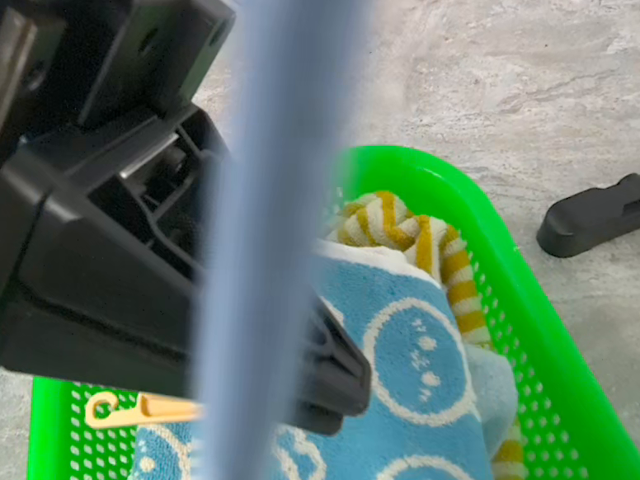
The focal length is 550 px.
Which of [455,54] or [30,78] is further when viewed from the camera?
[455,54]

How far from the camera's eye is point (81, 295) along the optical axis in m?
0.097

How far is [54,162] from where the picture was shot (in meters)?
0.091

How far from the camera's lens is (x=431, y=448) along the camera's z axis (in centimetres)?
21.8

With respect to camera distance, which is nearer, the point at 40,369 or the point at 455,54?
the point at 40,369

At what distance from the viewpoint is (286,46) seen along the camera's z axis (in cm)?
6.1

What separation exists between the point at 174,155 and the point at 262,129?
0.211ft

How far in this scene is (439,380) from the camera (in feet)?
0.760

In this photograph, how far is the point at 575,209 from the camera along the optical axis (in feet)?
1.311

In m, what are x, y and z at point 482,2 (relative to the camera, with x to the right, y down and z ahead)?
(0.156, -0.222, 0.571)

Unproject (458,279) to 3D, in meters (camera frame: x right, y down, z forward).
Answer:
(0.072, 0.019, 0.319)

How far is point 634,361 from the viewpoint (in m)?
0.368

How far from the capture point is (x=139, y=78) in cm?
11.6

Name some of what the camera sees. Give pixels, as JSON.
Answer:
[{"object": "hanger", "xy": [267, 145]}, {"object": "clothespin", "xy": [143, 409]}]

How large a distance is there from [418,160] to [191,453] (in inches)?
7.88

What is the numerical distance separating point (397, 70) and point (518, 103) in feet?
0.359

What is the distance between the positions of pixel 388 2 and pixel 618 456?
0.468 m

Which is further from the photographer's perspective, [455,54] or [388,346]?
[455,54]
